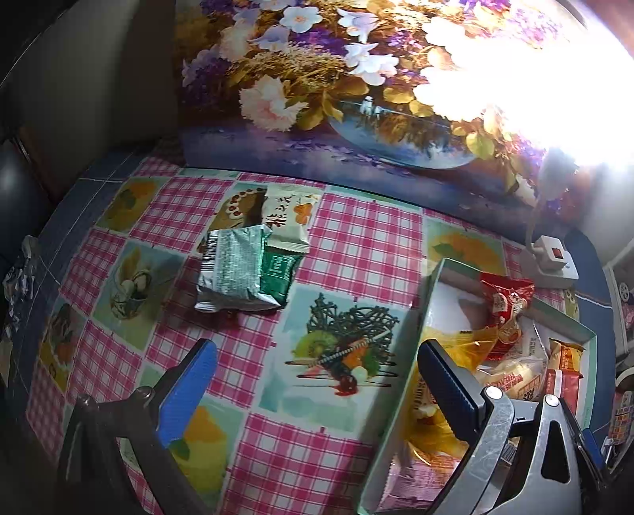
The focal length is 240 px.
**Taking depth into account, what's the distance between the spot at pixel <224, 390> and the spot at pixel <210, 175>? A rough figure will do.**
Straight line: 11 inches.

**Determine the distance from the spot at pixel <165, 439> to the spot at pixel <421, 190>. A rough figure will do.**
Somewhere around 12 inches.

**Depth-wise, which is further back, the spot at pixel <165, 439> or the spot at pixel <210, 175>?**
The spot at pixel <210, 175>, it's more distant.

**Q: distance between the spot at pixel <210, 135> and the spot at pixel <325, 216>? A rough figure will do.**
About 8 inches.

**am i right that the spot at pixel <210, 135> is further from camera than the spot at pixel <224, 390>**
yes

